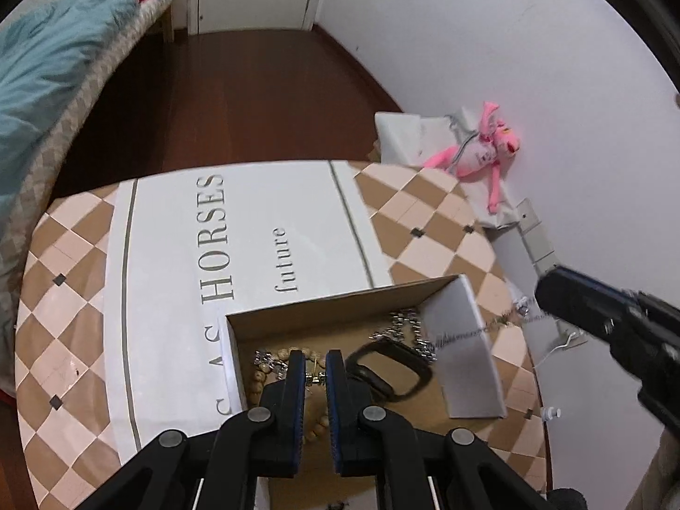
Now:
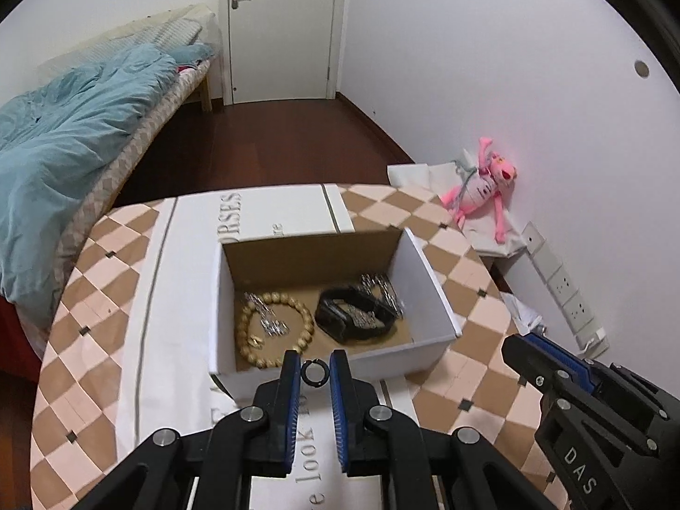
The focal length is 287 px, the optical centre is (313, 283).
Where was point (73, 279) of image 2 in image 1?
[22, 319]
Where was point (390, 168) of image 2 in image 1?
[378, 117]
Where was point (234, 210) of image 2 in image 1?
[216, 202]
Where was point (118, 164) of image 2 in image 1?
[61, 127]
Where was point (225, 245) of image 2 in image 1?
[229, 311]
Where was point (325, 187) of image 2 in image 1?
[333, 166]
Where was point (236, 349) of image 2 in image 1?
hidden
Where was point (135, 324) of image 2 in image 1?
[116, 393]
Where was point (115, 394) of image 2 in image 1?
hidden
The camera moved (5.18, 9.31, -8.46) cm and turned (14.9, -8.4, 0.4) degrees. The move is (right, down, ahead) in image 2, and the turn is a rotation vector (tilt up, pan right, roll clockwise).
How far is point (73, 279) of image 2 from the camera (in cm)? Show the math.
Same point in image 1: (22, 319)
Lens distortion: too large to triangulate
Depth ≈ 28.4 cm
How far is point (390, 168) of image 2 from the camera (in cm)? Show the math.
Same point in image 1: (378, 117)
Lens distortion: too large to triangulate
Depth ≈ 94.9 cm
